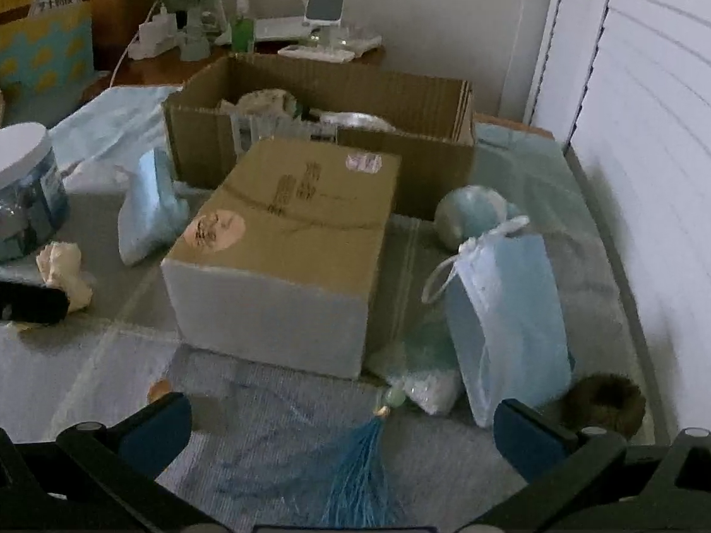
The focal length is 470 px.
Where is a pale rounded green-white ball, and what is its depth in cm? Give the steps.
Pixel: (465, 216)
Edges: (433, 226), (511, 202)
Apparent size = √((511 - 433)² + (226 - 202)²) = 82 px
Real size ≈ 5.3 cm
Distance from the camera = focal length · real size / apparent size = 470 · 5.3 / 82 = 30.4 cm
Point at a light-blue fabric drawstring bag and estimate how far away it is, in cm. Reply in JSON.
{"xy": [513, 320], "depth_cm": 19.5}
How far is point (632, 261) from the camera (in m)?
0.31
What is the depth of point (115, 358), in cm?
22.7
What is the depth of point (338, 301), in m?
0.19
